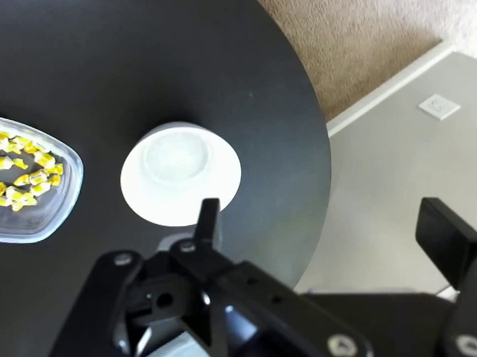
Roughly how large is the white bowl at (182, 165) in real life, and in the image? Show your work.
Actual size ≈ 16.1 cm
Edge pixels: (130, 151), (230, 201)
Apparent size = √((230 - 130)² + (201 - 151)²) = 112 px
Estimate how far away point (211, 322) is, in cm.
9.9
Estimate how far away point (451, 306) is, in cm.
8.1
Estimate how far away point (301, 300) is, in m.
0.084
